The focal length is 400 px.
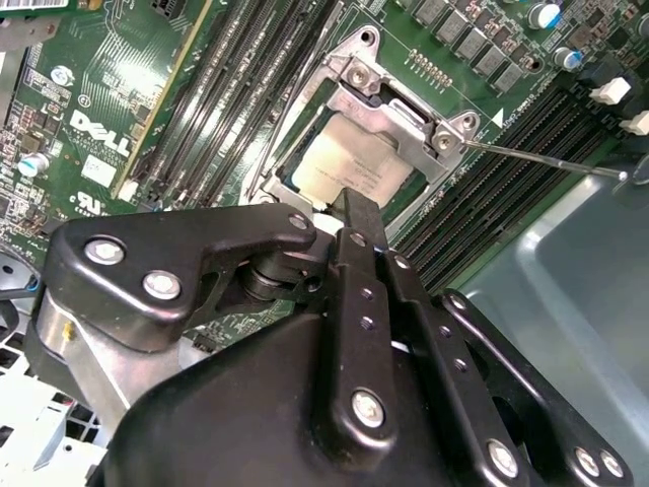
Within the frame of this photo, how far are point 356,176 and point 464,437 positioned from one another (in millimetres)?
127

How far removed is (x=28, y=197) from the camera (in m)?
0.192

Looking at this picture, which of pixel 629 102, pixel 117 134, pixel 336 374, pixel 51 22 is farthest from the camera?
pixel 117 134

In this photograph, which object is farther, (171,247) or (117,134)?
(117,134)

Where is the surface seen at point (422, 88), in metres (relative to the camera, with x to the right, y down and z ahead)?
(0.041, -0.063, 0.165)

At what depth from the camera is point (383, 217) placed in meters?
0.195

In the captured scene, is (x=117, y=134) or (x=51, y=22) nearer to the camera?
(x=51, y=22)

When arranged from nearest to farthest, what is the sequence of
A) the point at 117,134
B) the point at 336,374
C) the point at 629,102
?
the point at 336,374 < the point at 629,102 < the point at 117,134

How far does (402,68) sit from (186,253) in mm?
123

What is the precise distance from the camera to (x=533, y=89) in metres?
0.165

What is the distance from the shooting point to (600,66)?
0.145 m

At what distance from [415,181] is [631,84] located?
0.089 metres

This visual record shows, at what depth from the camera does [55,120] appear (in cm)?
17.1

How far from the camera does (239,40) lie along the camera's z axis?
0.503ft

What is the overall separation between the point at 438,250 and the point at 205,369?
16.3 cm

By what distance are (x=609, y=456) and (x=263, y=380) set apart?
77mm

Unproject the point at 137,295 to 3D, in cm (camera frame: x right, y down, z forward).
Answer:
(-3.0, 0.9, 6.5)

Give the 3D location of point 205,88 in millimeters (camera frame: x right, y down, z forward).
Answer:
(-47, -62, 162)

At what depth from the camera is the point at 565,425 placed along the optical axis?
0.088 m

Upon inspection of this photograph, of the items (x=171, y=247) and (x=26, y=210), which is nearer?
(x=171, y=247)

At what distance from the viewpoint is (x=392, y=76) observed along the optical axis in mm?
162

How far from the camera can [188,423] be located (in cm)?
5.4

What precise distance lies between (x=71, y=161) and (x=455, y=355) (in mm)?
183
